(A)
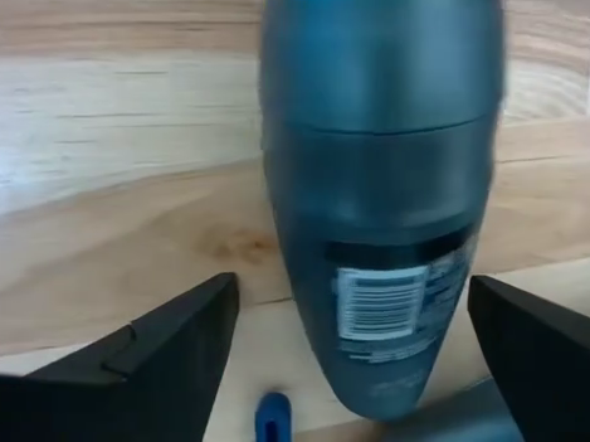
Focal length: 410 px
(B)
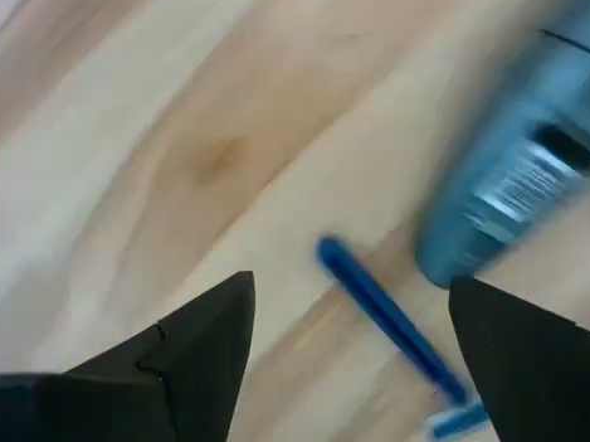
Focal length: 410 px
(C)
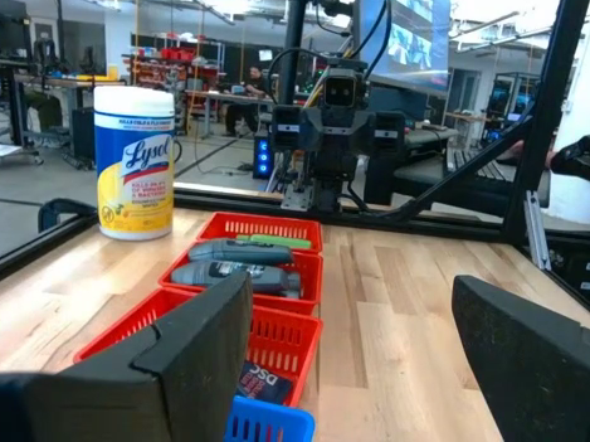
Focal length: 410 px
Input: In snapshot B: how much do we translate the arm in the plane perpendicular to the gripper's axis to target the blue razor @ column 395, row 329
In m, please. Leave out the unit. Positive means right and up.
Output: [0.035, -0.083]
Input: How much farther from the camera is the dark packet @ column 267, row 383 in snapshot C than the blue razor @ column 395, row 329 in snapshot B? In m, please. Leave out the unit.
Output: 0.101
